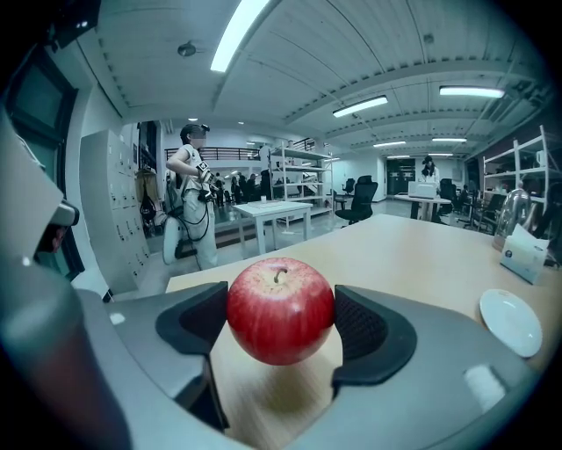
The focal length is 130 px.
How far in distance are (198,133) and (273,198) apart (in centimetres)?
256.8

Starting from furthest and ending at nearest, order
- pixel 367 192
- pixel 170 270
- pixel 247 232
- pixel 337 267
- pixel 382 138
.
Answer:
pixel 382 138 > pixel 247 232 > pixel 367 192 > pixel 170 270 > pixel 337 267

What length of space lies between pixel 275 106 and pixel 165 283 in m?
3.92

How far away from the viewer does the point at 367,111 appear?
2.44 metres

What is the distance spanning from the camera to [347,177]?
5644 mm

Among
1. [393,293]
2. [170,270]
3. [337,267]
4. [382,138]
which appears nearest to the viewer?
[393,293]

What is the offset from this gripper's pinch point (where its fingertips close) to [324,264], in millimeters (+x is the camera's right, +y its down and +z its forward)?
(106, 42, 180)

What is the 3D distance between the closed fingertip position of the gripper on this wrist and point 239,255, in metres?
1.95

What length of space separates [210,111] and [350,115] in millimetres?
3517

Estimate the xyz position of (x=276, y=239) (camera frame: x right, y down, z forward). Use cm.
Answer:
(-7.1, 26.1, 201.4)

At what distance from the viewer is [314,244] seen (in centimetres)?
39.0

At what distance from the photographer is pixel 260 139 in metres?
6.97

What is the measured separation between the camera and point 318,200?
15.366 ft

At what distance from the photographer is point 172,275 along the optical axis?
4.722 ft

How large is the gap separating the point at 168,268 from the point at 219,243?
915mm

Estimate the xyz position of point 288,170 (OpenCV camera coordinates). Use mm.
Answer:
(200, -1371, 3345)

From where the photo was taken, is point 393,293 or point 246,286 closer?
point 246,286

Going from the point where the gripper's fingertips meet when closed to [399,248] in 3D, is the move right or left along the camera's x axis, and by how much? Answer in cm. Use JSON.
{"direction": "right", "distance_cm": 34.1}

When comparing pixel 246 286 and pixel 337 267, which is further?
pixel 337 267

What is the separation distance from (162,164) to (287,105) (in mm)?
7134

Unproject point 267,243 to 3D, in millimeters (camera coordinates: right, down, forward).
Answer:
(-241, 371, 2361)

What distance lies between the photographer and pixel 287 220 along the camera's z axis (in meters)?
3.21

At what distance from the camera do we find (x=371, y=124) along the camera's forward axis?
9.632 ft

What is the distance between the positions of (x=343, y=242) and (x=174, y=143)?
947.2 centimetres

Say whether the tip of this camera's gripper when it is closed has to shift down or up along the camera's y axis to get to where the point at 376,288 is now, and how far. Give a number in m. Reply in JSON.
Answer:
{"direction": "down", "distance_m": 0.061}

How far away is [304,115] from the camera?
104.83 inches

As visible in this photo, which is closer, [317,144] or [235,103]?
[235,103]
